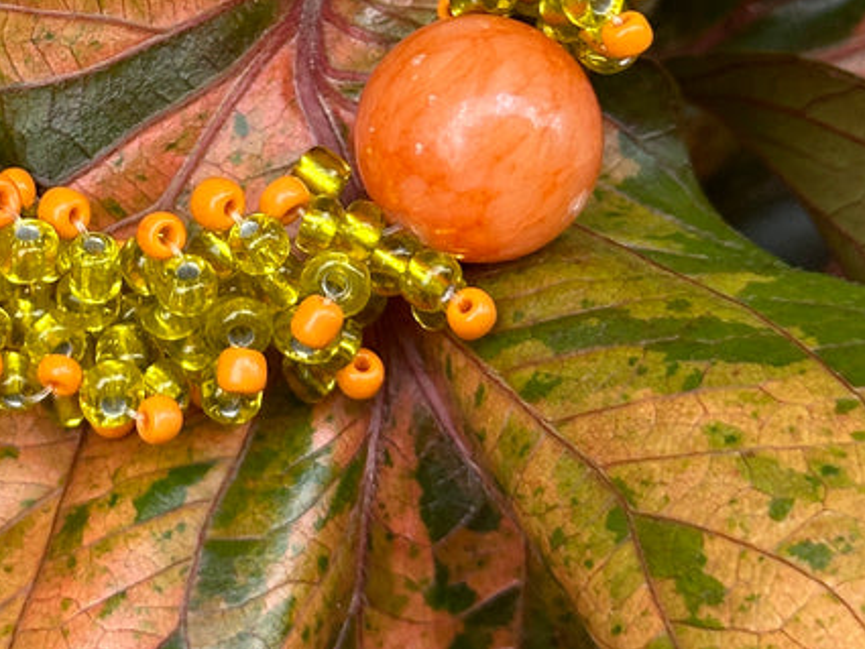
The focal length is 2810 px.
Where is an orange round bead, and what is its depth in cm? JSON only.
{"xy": [481, 135], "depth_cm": 17.7}
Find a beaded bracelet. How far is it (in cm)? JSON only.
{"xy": [220, 257], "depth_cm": 18.2}
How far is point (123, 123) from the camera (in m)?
0.191
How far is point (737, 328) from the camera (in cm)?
16.9
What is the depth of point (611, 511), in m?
0.166
